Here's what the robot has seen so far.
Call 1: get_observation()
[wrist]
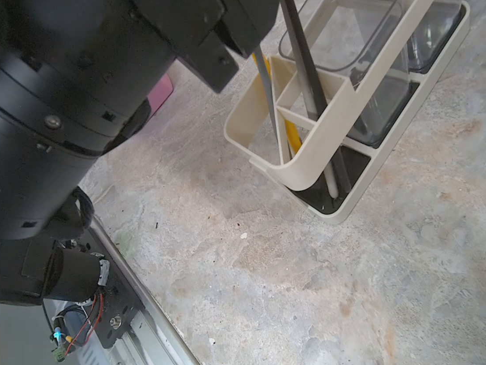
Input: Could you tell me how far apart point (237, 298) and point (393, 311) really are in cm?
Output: 16.2 cm
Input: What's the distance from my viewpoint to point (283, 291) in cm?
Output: 28.8 cm
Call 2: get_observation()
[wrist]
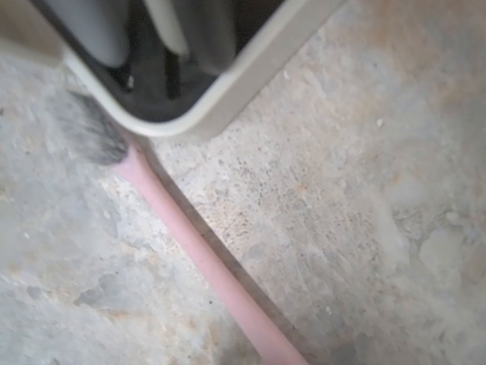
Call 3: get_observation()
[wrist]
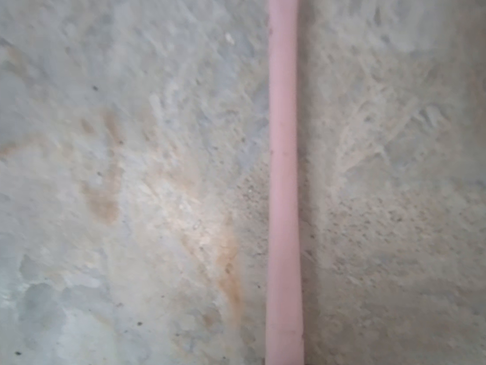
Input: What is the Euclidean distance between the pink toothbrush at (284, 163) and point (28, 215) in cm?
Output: 8.3 cm
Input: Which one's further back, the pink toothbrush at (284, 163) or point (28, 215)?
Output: point (28, 215)
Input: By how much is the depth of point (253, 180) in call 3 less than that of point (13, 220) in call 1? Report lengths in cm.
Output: 6.6 cm
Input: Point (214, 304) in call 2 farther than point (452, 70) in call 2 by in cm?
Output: 2.3 cm
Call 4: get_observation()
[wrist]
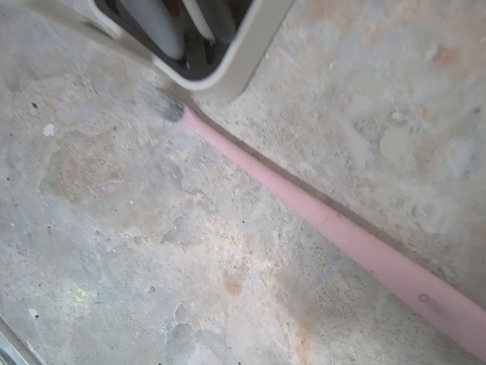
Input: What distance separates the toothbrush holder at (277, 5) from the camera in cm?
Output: 12.6 cm
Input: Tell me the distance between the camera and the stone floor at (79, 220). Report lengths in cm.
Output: 19.0 cm
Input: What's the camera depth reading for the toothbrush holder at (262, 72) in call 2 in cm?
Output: 8.0 cm
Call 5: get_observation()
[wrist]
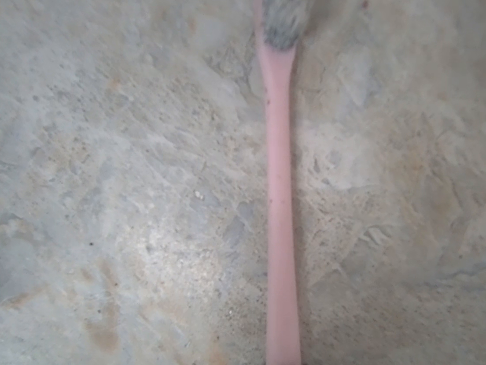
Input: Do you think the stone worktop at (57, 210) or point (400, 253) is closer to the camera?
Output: point (400, 253)
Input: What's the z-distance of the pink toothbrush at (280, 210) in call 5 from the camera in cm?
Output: 8.3 cm
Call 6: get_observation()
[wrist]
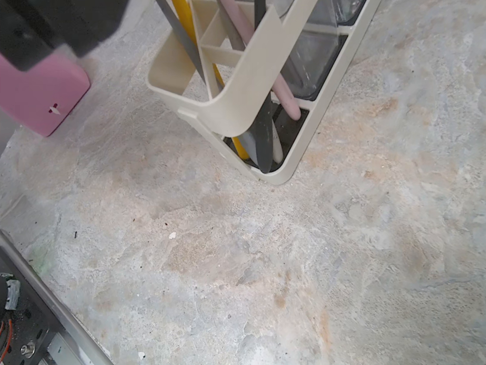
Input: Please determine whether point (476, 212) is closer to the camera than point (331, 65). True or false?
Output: true
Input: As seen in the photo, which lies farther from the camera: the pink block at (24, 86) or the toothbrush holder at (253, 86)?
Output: the pink block
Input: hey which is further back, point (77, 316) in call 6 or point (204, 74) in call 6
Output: point (77, 316) in call 6
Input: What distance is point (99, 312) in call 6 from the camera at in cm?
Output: 33.9 cm
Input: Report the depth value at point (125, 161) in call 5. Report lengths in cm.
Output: 9.7 cm
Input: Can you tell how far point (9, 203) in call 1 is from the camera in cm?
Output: 14.5 cm
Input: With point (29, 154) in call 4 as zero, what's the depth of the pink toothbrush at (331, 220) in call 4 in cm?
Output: -8.2 cm
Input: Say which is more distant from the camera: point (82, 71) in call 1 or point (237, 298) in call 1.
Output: point (237, 298) in call 1
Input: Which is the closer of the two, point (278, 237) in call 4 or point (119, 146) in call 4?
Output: point (278, 237) in call 4
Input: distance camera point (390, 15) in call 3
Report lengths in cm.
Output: 7.0 cm
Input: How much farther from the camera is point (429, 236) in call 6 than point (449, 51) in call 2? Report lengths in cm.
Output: 12.7 cm
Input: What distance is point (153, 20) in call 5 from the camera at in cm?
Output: 9.1 cm
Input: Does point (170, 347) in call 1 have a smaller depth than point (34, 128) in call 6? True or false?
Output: true
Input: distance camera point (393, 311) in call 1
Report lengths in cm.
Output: 22.2 cm
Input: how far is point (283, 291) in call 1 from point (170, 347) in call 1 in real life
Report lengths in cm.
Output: 15.9 cm
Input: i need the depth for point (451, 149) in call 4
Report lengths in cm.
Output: 10.4 cm
